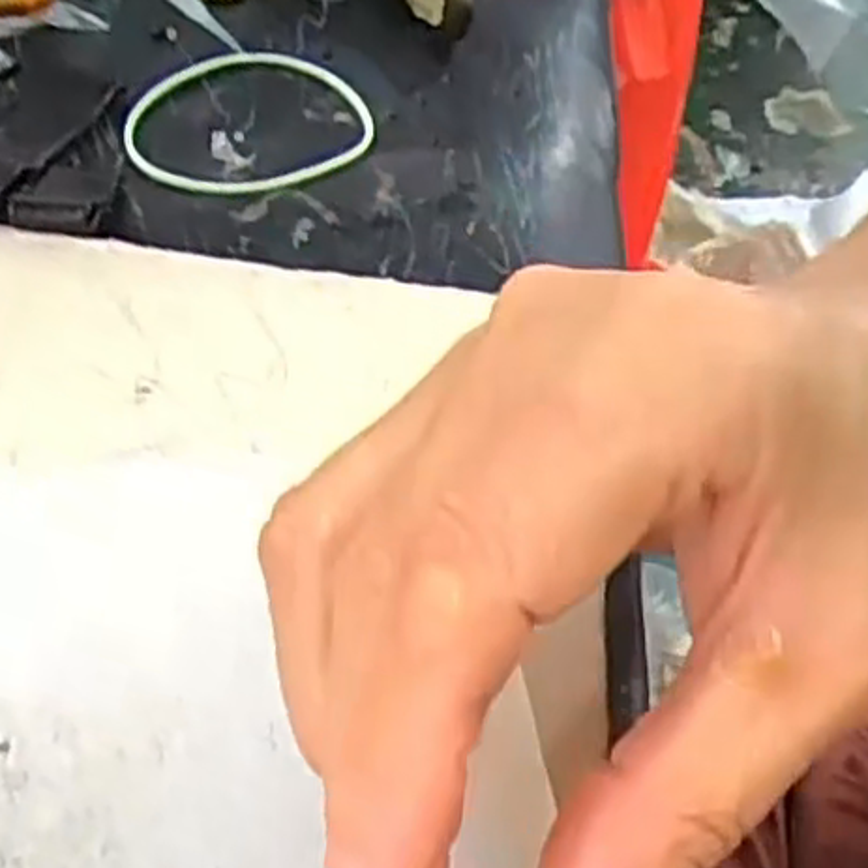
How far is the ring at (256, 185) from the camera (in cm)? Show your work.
Opposite edges: (122, 126), (375, 126)
Actual size: about 7.1 cm
Size in the image = 375 - 122 = 253 px
Focal length: about 1240 px
Distance = focal length * actual size / size in the image = 1240 * 7.1 / 253 = 34.8 cm
